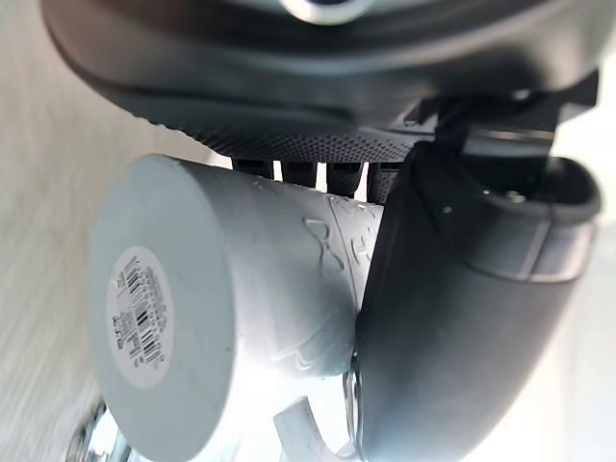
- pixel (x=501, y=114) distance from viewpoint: 5.0 cm.
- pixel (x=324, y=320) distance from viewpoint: 7.4 cm.
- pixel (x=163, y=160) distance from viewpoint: 6.9 cm.
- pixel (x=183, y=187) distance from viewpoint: 6.5 cm.
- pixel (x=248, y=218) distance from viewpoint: 6.6 cm.
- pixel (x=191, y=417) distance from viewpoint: 6.5 cm.
